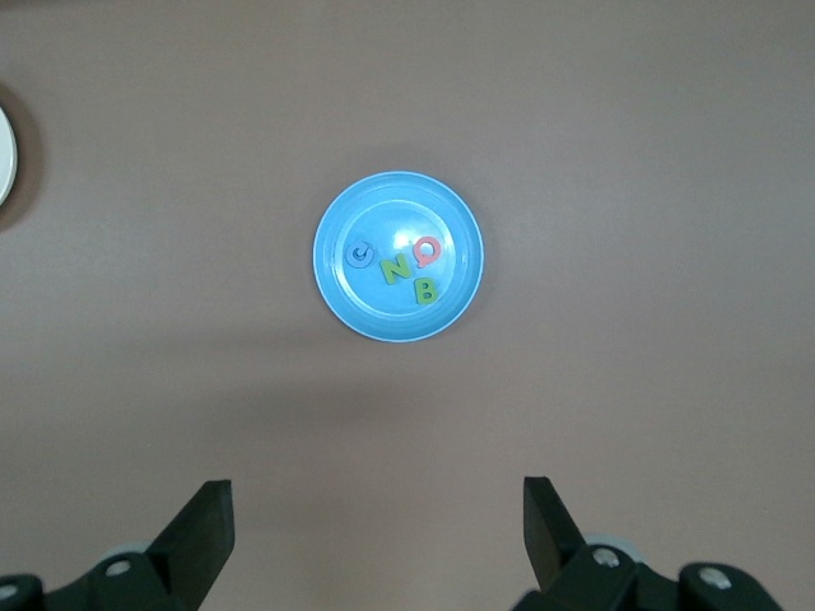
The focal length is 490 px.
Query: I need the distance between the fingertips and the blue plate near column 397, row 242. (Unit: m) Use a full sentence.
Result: Measured from the fingertips, the blue plate near column 397, row 242 is 0.445 metres away.
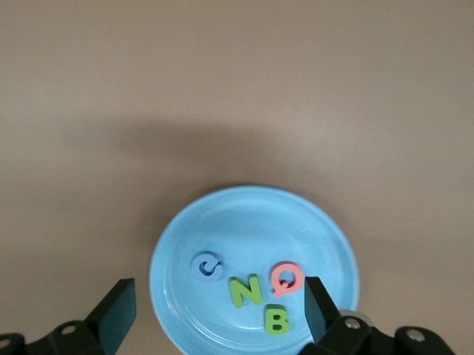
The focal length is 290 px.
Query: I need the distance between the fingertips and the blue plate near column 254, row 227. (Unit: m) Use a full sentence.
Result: Measured from the fingertips, the blue plate near column 254, row 227 is 0.115 metres away.
